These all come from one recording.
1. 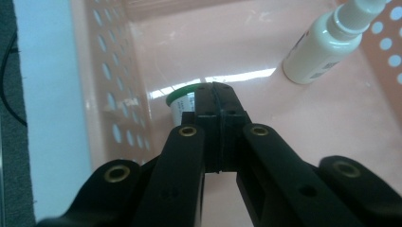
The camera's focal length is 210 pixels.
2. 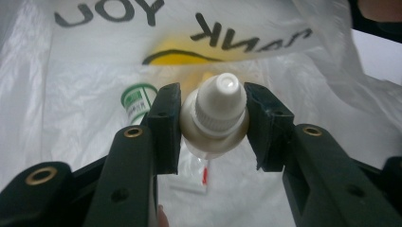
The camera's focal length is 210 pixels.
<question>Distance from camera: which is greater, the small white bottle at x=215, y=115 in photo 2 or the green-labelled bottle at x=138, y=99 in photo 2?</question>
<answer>green-labelled bottle</answer>
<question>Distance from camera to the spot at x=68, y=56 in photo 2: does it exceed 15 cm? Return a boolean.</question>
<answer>True</answer>
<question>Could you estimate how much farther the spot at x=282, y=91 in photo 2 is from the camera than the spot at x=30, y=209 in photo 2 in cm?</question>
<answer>20</answer>
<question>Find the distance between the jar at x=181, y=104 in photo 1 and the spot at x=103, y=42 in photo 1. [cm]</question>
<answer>5</answer>
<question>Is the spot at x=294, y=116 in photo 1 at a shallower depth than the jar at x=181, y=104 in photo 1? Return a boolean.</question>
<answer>False</answer>
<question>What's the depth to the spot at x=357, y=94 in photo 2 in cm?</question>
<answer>24</answer>
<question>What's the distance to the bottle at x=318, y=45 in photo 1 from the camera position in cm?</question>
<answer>13</answer>
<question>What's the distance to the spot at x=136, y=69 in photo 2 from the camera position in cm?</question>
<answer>27</answer>
